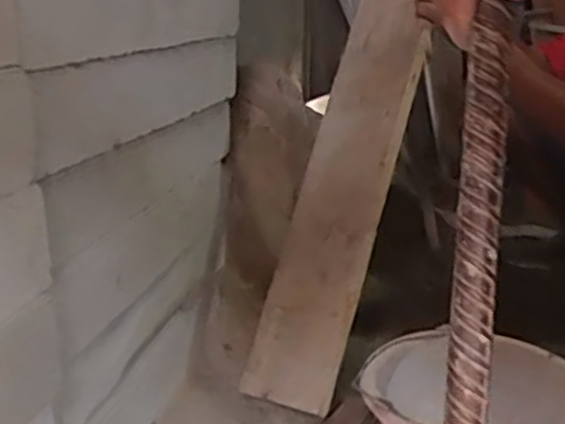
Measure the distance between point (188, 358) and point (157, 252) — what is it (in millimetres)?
208

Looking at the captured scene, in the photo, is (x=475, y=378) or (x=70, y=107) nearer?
(x=475, y=378)

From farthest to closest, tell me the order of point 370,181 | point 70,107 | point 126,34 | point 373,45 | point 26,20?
point 373,45, point 370,181, point 126,34, point 70,107, point 26,20

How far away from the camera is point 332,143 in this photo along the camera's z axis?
1115 mm

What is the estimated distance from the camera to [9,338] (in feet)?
2.019

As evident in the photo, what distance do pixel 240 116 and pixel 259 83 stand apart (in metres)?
0.123

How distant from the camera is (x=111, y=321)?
842 mm

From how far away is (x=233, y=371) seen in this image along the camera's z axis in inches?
45.25

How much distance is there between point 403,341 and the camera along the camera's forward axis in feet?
2.836

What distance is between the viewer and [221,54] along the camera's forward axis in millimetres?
1076

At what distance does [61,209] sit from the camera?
70.4 centimetres

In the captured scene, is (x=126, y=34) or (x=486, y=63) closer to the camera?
(x=486, y=63)

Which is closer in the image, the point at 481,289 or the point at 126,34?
the point at 481,289

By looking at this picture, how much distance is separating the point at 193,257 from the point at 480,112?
0.811 metres

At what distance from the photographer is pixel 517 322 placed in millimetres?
1437

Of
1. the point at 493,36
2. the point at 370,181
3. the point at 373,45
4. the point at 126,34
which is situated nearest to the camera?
the point at 493,36

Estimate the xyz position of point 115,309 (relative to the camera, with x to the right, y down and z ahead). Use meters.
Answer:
(-0.190, 0.112, 0.849)

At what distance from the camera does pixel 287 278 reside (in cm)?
105.5

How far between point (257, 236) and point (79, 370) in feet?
1.904

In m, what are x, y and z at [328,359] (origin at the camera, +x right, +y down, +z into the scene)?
(0.062, 0.193, 0.946)

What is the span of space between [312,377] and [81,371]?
1.018 ft

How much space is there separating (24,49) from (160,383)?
541 millimetres

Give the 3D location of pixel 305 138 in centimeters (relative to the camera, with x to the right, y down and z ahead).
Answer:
(4.9, -15.1, 147.3)
